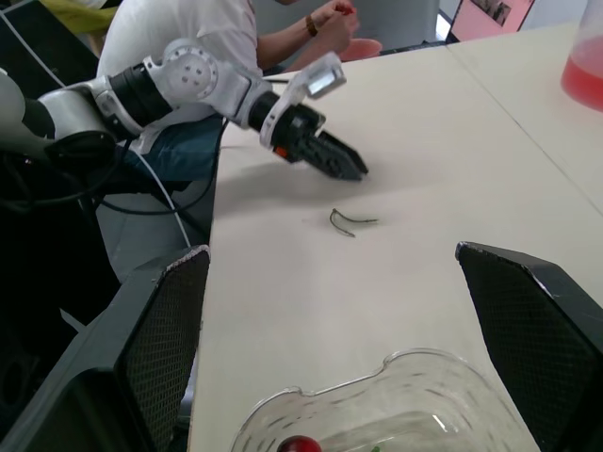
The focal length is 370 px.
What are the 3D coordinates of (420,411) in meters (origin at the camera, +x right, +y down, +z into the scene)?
(0.085, 0.132, 0.261)

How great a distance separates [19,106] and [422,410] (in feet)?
1.333

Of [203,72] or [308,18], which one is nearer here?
[203,72]

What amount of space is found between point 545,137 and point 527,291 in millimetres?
467

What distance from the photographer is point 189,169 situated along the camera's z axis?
0.958m

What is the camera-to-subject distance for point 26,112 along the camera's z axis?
0.325 m

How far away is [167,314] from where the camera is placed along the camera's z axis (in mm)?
71

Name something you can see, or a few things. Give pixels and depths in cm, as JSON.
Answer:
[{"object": "person", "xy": [206, 27], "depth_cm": 77.4}]

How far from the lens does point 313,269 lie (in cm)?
36.0

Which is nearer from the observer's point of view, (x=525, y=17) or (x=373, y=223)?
(x=373, y=223)

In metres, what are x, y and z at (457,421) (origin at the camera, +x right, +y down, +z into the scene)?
(0.108, 0.135, 0.253)

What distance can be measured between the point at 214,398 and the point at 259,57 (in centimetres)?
89.8

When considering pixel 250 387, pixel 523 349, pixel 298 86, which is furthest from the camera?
pixel 298 86

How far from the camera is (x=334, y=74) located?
372 millimetres

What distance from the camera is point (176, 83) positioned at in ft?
1.264

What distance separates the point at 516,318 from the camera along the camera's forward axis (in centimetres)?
7.6

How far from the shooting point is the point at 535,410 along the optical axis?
71 mm

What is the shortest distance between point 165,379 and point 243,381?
24.6 centimetres
